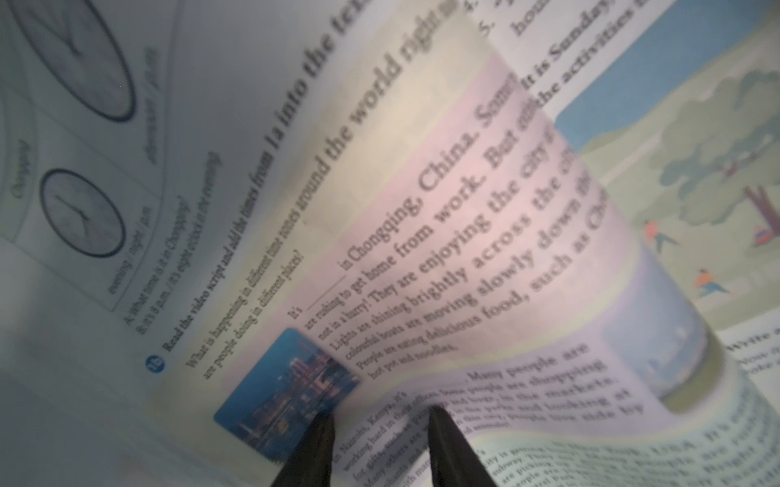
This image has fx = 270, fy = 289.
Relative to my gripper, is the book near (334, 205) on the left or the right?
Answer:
left
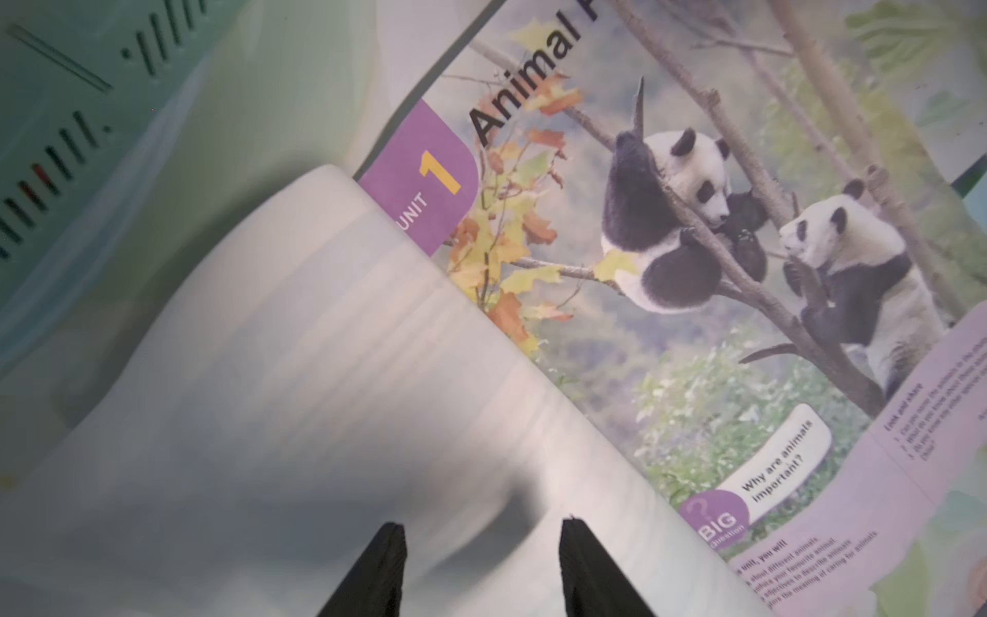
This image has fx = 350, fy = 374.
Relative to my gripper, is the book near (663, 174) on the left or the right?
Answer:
right
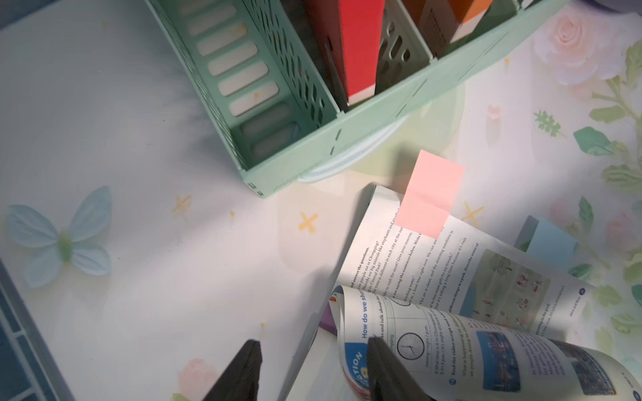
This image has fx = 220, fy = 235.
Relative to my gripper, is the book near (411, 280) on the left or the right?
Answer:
right
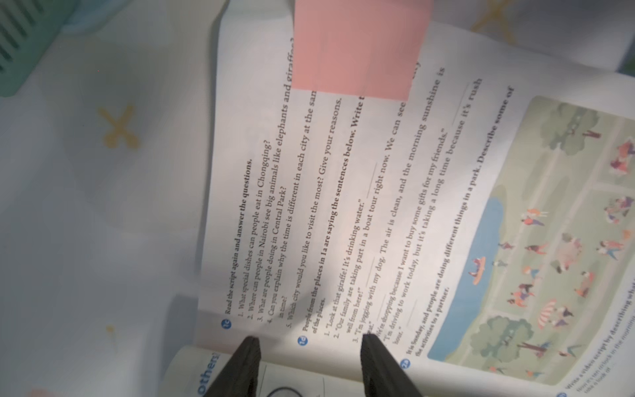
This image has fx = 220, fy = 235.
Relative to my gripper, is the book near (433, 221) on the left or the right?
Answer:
right
